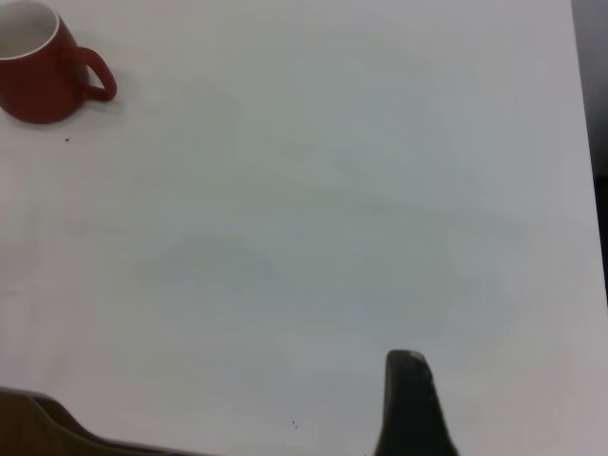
[request] Any idea how far the spot at pixel <339, 406> is from the spot at pixel <476, 203>? Use centimetres. Digits only.
[reply] 23.0
[request] Of the spot at pixel <61, 427> and the red cup, which has the smaller depth?
[reply] spot at pixel <61, 427>
